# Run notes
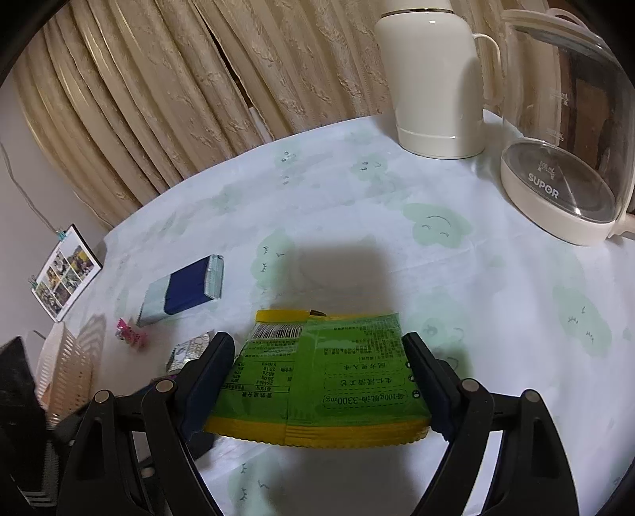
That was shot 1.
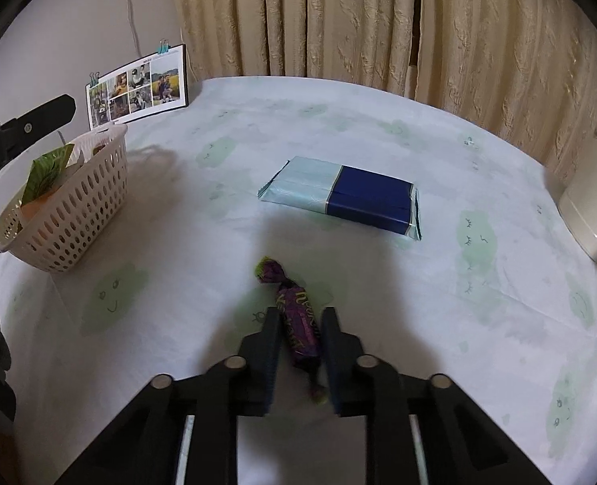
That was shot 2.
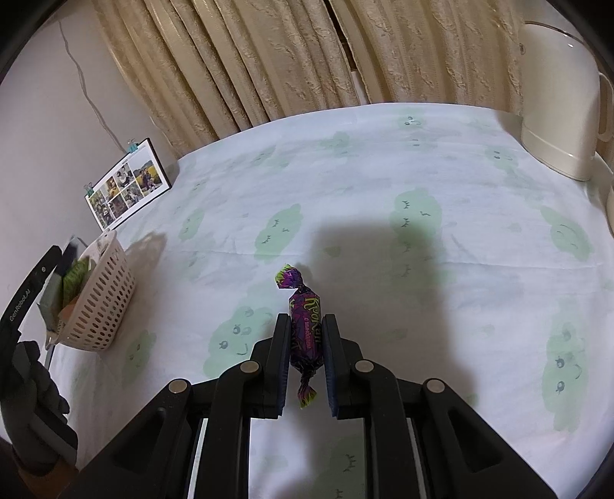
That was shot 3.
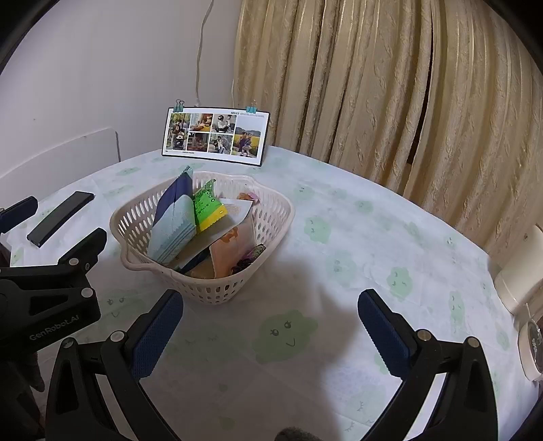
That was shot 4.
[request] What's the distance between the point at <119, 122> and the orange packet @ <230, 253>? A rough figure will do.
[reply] About 98 cm.
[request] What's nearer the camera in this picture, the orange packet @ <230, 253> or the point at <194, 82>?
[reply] The orange packet @ <230, 253>.
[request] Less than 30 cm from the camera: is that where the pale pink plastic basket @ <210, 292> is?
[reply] Yes.
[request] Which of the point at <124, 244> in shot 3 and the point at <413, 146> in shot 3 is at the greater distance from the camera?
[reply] The point at <124, 244> in shot 3.
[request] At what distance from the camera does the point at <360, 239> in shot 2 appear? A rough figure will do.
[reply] About 17 cm.
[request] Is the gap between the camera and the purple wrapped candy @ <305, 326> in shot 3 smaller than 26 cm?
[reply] Yes.
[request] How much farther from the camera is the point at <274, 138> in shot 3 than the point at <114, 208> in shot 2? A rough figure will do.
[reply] 20 cm.
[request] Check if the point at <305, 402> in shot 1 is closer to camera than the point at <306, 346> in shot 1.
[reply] Yes.
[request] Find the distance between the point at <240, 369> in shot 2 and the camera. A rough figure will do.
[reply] About 7 cm.
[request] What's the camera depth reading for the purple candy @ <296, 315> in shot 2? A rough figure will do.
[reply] About 12 cm.
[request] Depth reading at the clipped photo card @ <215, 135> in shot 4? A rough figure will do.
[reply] About 49 cm.
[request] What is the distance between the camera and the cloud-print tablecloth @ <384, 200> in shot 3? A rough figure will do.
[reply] About 20 cm.
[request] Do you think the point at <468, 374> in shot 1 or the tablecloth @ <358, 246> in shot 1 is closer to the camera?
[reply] The point at <468, 374> in shot 1.
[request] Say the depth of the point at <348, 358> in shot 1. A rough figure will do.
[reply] About 10 cm.
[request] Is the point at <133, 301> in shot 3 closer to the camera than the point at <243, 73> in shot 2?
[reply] Yes.
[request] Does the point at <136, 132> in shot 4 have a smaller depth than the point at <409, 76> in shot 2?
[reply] No.
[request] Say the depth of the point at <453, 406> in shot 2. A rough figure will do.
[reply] About 5 cm.
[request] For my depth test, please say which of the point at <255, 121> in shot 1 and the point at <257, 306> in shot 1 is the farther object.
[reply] The point at <255, 121> in shot 1.
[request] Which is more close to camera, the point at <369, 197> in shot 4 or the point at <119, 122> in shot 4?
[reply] The point at <369, 197> in shot 4.
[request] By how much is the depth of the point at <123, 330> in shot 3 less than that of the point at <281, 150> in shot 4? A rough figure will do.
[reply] 36 cm.
